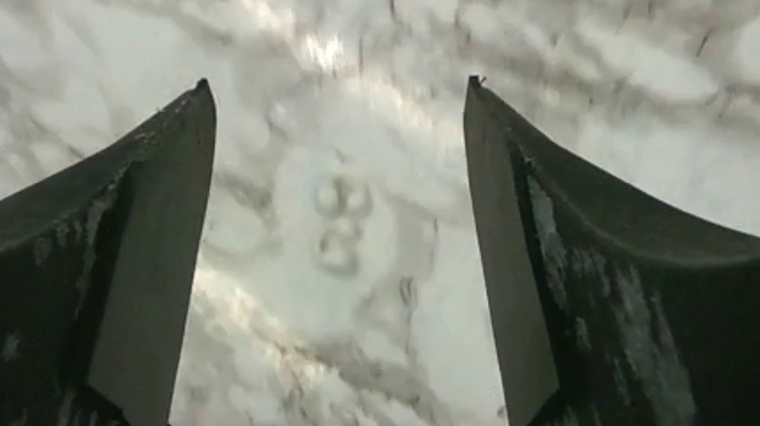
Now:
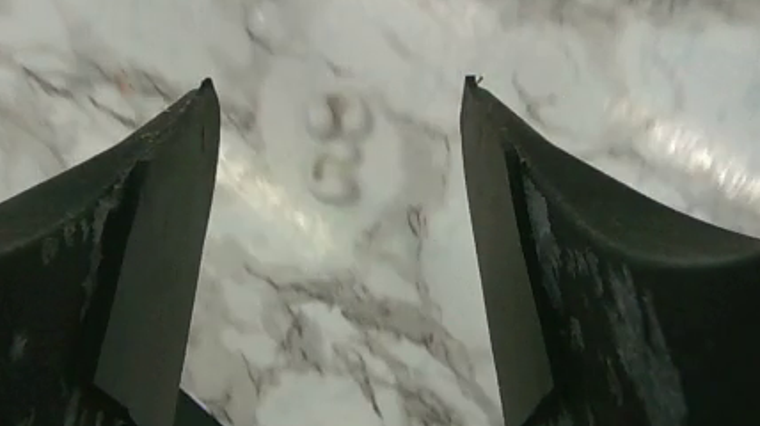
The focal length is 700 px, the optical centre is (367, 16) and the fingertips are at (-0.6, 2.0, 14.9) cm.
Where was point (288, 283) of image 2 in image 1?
[292, 346]
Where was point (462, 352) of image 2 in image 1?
[445, 413]
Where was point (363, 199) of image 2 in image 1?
[362, 270]
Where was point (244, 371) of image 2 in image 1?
out of view
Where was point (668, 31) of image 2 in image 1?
[621, 132]
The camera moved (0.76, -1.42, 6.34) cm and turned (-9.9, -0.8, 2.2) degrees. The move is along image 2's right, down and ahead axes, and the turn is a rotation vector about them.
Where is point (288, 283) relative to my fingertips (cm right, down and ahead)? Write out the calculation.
Match in image 1: (292, 346)
Lens distortion: small
Without the rotation = (292, 346) rotated by (9.9, 0.8, -2.2) degrees = (316, 210)
Parallax in y = 210 − 283 = -73 px
Pixels from centre = 210 − 16 = 194 px
Depth = (focal length × move down − pixels from centre × move ahead) / parallax = (700 × (-1.42) − 194 × 6.34) / (-73) = (-994 − 1229.96) / (-73) = -2223.96 / (-73) = 30.5 cm
Right of the camera = (x − centre x) × depth / focal length = (288 − 367) × 30.5 / 700 = -3.4 cm
Down from the camera = (y − centre y) × depth / focal length = (283 − 16) × 30.5 / 700 = 11.6 cm
Offset = (right, down, depth) − fingertips = (-3.4, 11.6, 30.5) − (-0.6, 2.0, 14.9) = (-2.8, 9.6, 15.6) cm
Would closing now pinch that exact spot? no
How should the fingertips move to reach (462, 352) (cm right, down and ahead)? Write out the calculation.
Match in image 1: (445, 413)
Lens distortion: small
Without the rotation = (445, 413) rotated by (9.9, 0.8, -2.2) degrees = (460, 264)
Parallax in y = 264 − 352 = -88 px
Pixels from centre = 264 − 16 = 248 px
Depth = (focal length × move down − pixels from centre × move ahead) / parallax = (700 × (-1.42) − 248 × 6.34) / (-88) = (-994 − 1572.32) / (-88) = -2566.32 / (-88) = 29.2 cm
Right of the camera = (x − centre x) × depth / focal length = (462 − 367) × 29.2 / 700 = 4.0 cm
Down from the camera = (y − centre y) × depth / focal length = (352 − 16) × 29.2 / 700 = 14.0 cm
Offset = (right, down, depth) − fingertips = (4.0, 14.0, 29.2) − (-0.6, 2.0, 14.9) = (4.6, 12.0, 14.3) cm
Would closing now pinch that exact spot? no
